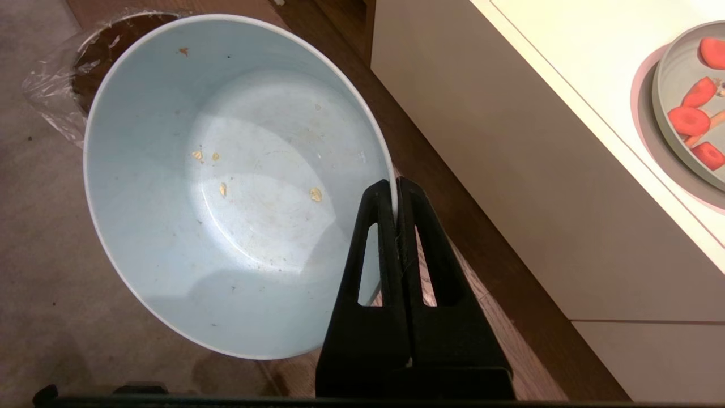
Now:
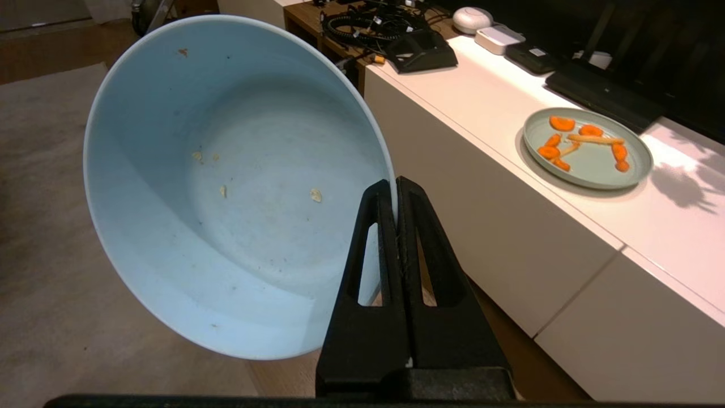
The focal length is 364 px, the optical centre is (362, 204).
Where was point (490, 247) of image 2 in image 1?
[544, 226]
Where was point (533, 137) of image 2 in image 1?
[665, 85]
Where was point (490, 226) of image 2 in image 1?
[553, 207]
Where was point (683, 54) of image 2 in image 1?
out of view
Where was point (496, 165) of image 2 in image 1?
[594, 141]
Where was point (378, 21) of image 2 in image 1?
out of view
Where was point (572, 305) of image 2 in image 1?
[645, 326]
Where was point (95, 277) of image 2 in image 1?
[47, 215]
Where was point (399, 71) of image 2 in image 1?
out of view
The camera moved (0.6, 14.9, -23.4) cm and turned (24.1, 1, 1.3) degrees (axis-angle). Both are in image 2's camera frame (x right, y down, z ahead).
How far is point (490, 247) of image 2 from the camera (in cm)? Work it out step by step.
Same point in image 1: (544, 226)
Lens distortion: small
With the camera's turn undone = (544, 226) rotated by (-24.1, -1, -1.3) degrees = (560, 388)
Shift in y = 388 - 247 = 141 px
Pixels from centre = 388 - 204 = 184 px
Depth = (focal length · move down - pixels from centre · move ahead) / shift = (364 · 14.9 - 184 · (-23.4)) / 141 = (5423.6 - (-4305.6)) / 141 = 9729.2 / 141 = 69.0 cm
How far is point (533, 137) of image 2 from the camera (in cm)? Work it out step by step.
Same point in image 1: (665, 85)
Lens distortion: small
With the camera's turn undone = (665, 85) rotated by (-24.1, -1, -1.3) degrees = (640, 236)
Shift in x = 640 - 533 = 107 px
Pixels from centre = 640 - 362 = 278 px
Depth = (focal length · move right - pixels from centre · move ahead) / shift = (364 · 0.6 - 278 · (-23.4)) / 107 = (218.4 - (-6505.2)) / 107 = 6723.6 / 107 = 62.8 cm
